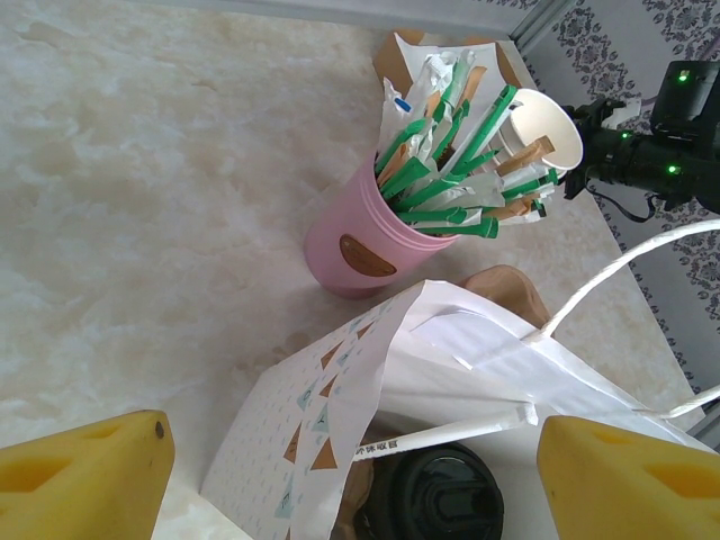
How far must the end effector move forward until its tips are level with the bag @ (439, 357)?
0.120m
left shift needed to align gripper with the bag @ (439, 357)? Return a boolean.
false
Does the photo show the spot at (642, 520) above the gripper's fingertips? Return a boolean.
false
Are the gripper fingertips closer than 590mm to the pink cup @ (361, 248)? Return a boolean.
true
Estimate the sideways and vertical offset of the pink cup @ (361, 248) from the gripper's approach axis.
0.005m to the right / 0.076m down
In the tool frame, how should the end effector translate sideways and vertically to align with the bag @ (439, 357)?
0.044m to the right / 0.068m down
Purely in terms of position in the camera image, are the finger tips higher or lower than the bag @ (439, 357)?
lower
